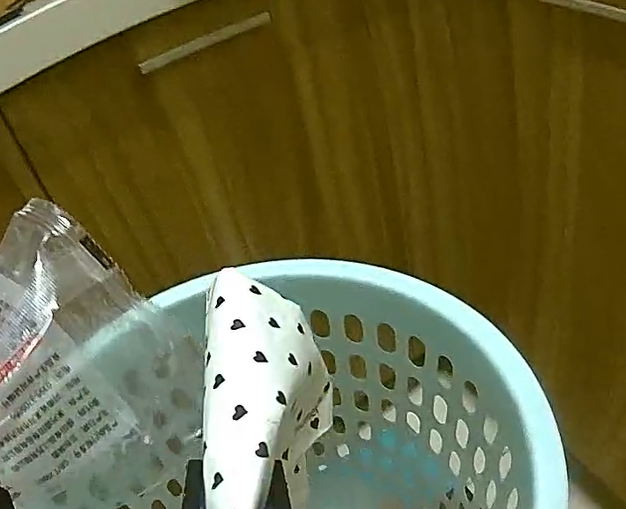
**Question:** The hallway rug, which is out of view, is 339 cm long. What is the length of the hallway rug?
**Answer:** The hallway rug is 339 cm long.

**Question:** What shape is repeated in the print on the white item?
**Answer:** Small black hearts are printed on it.

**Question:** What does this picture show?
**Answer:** It shows a heart-patterned white item and a clear printed wrapper at a light blue basket, in front of wooden cabinets.

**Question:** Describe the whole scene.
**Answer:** A light blue plastic basket with holes in its sides stands in front of wood-grain cabinets. A white item with a black heart print and a clear plastic wrapper with printed text are at the basket, and the edge of a pale countertop shows at the top left.

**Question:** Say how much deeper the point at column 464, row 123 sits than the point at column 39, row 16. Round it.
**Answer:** 25 centimetres

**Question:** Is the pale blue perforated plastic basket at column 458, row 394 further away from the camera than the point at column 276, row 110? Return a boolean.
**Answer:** false

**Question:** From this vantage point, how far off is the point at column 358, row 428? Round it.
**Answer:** 35 centimetres

